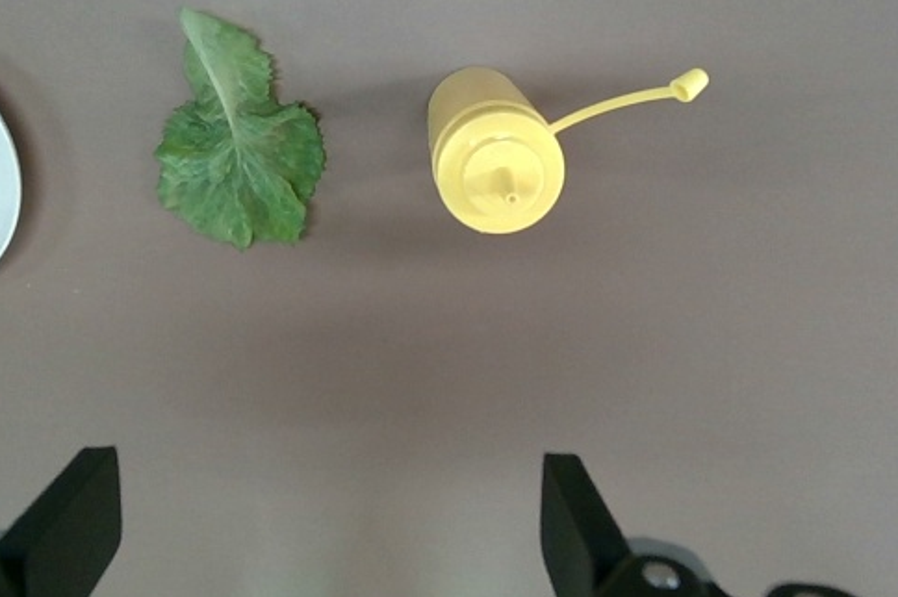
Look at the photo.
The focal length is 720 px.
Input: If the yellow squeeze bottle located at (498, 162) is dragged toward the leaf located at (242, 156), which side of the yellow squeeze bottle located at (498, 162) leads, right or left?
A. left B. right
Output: A
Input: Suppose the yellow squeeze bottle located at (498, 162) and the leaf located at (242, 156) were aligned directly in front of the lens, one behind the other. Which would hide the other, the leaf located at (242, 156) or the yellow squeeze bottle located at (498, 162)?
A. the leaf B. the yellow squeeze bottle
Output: B
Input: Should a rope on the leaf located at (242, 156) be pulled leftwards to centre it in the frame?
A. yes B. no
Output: B
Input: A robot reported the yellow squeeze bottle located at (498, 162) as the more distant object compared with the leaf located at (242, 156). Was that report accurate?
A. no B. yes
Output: A
